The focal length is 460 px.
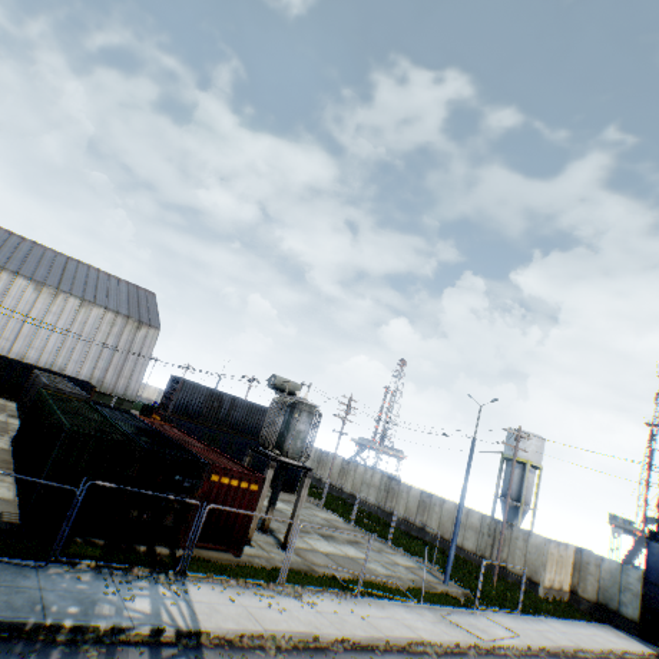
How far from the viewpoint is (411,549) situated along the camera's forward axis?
108 feet

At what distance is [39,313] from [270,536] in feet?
140

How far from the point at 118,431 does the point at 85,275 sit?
164 ft

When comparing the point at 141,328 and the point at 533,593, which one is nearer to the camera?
the point at 533,593

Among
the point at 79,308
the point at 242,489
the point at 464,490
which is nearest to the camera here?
the point at 242,489

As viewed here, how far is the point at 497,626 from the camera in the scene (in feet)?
71.0

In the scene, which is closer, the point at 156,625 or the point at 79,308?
the point at 156,625

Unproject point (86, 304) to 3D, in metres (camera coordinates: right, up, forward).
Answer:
(-29.41, 3.21, 54.66)

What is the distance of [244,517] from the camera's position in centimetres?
1882

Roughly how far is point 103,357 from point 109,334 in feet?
9.37

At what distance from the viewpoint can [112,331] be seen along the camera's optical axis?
56.1 m

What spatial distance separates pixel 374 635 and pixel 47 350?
49075 millimetres

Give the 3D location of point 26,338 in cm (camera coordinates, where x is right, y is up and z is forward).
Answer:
(-3344, -85, 5006)

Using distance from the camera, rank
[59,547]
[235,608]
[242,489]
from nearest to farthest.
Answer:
1. [59,547]
2. [235,608]
3. [242,489]

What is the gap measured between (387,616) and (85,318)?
49.4 metres

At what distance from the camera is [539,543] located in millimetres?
32621

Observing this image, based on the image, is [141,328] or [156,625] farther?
[141,328]

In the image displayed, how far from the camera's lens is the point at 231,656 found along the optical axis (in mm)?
11831

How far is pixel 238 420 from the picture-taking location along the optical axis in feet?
130

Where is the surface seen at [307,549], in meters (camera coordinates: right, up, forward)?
(-1.12, -10.53, 23.52)

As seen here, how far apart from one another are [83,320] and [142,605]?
4925 cm

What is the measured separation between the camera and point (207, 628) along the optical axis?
12.3m

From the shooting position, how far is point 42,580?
11699 millimetres
